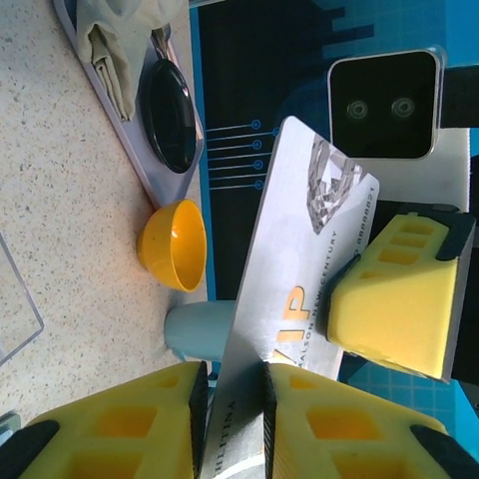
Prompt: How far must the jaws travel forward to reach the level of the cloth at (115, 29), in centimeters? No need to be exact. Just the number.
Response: 32

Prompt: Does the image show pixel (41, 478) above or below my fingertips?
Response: below

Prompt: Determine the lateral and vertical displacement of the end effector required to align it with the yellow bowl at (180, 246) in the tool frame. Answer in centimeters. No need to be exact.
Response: left by 7, down by 16

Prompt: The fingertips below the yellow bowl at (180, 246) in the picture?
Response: yes

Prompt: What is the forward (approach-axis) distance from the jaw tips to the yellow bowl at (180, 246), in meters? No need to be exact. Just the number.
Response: 0.37

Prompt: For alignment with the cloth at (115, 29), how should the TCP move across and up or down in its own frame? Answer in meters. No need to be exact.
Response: left by 0.11, up by 0.08

